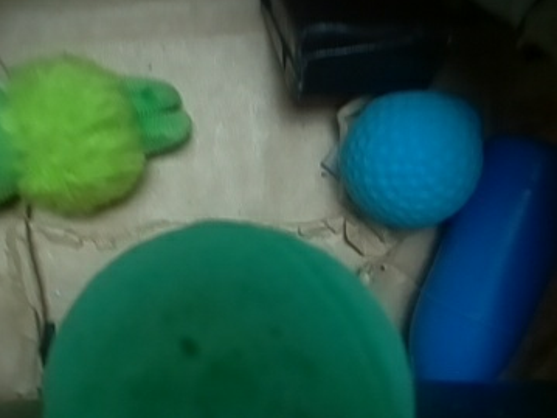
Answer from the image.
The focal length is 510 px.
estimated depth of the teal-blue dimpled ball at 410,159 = 152 millimeters
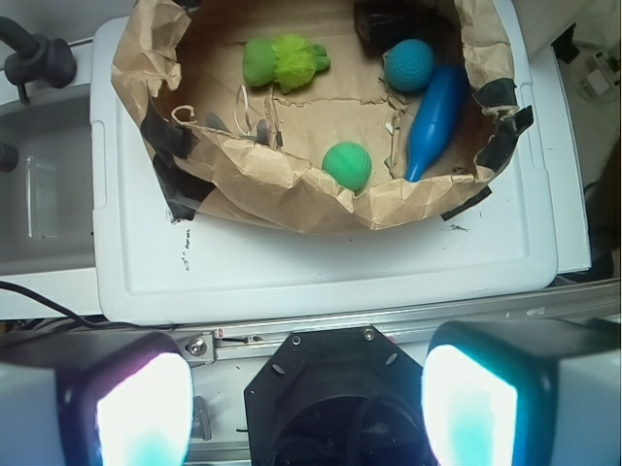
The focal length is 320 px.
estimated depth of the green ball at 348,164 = 268 millimeters
